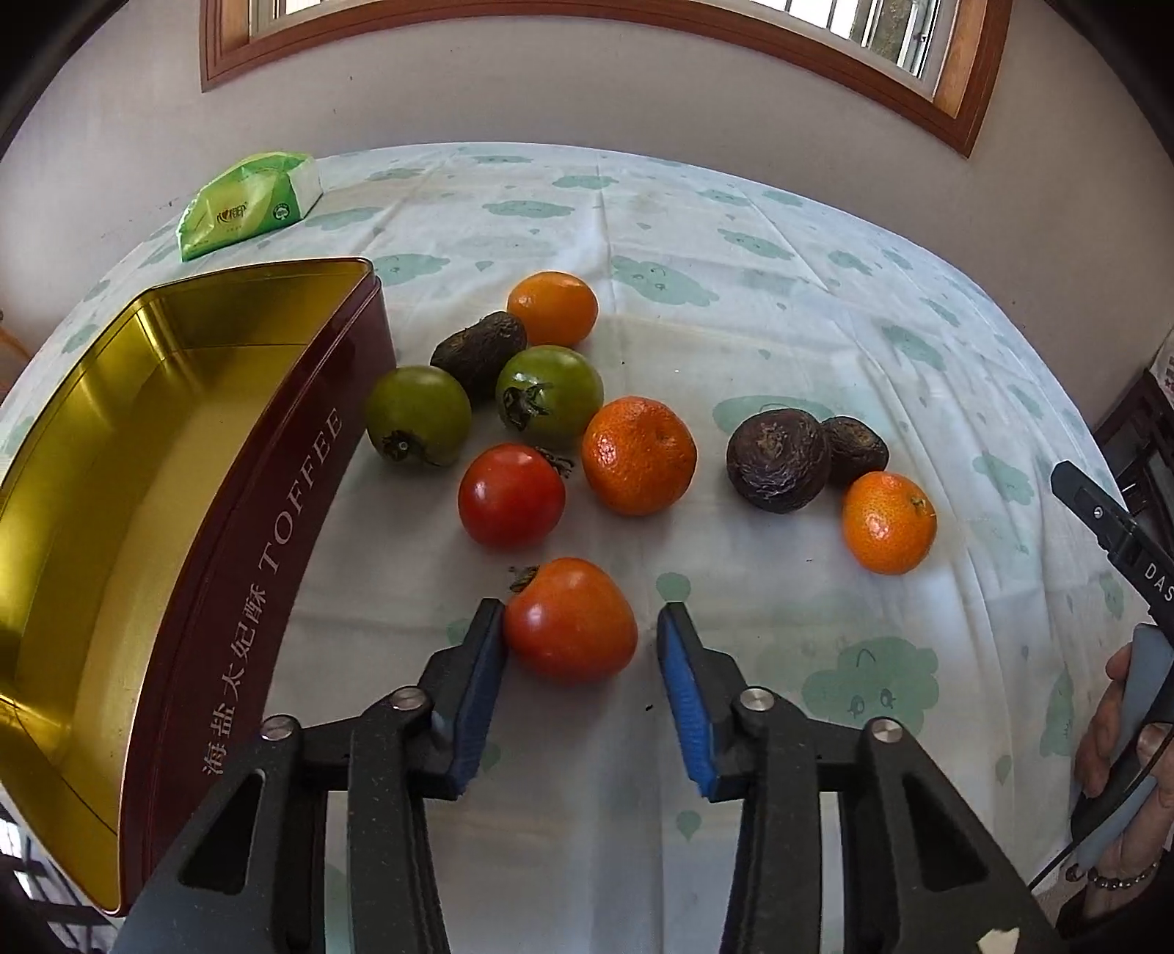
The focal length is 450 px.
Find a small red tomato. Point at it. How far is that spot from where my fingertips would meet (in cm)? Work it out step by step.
Where the fingertips would meet: at (583, 616), depth ≈ 13.1 cm
Small red tomato: at (511, 498), depth ≈ 12.3 cm
Ahead = object depth - fingertip depth = 12.3 - 13.1 = -0.8 cm
Right of the fingertips ≈ -2.0 cm
Down from the fingertips ≈ -3.5 cm
Total distance = √(ahead² + right² + down²) = √((-0.8)² + (-2.0)² + (-3.5)²) = 4.1 cm
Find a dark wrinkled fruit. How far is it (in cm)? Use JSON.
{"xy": [776, 455], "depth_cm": 14.6}
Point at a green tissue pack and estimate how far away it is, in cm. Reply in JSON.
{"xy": [271, 190], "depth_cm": 24.5}
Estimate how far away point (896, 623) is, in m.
0.138
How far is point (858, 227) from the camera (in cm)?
44.4
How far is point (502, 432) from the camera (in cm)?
16.6
